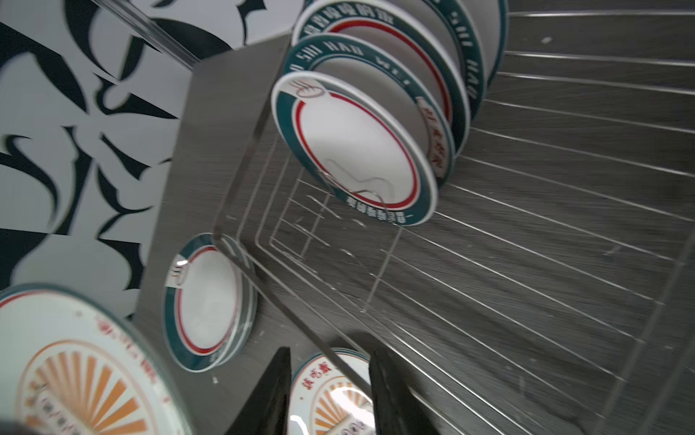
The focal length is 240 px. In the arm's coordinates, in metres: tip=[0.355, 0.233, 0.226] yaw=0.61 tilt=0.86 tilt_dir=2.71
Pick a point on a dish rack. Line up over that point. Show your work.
Dish rack: at (527, 301)
Where the gripper would land: (329, 359)
Gap right in the image ~ 0.092 m
Gap up in the image ~ 0.010 m
Image right, in the arm's axes = (cos(yaw), sin(yaw)) = (cos(0.61), sin(0.61)) = (0.820, 0.573)
Image up, in the arm's axes = (-sin(yaw), cos(yaw)) = (-0.573, 0.820)
Move = gap right * image right + gap up * image up = 0.092 * (0.820, 0.573) + 0.010 * (-0.573, 0.820) = (0.070, 0.061) m
New position = tip + move = (0.355, 0.233) + (0.070, 0.061) = (0.425, 0.294) m
Distance to move = sqrt(0.070**2 + 0.061**2) = 0.093 m
Lined up to begin with (within 0.02 m)? 0.093 >= 0.02, so no
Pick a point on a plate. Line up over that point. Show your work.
Plate: at (348, 141)
Where the gripper would land: (329, 359)
Gap right in the image ~ -0.037 m (as if seen from straight overhead; perspective puts the point's pixel right of the landing spot)
Gap up in the image ~ 0.149 m
Image right, in the arm's axes = (cos(yaw), sin(yaw)) = (cos(0.61), sin(0.61)) = (0.820, 0.573)
Image up, in the arm's axes = (-sin(yaw), cos(yaw)) = (-0.573, 0.820)
Move = gap right * image right + gap up * image up = -0.037 * (0.820, 0.573) + 0.149 * (-0.573, 0.820) = (-0.116, 0.101) m
New position = tip + move = (0.355, 0.233) + (-0.116, 0.101) = (0.239, 0.334) m
Distance to move = sqrt((-0.116)**2 + 0.101**2) = 0.154 m
Lined up to begin with (within 0.02 m)? 0.154 >= 0.02, so no
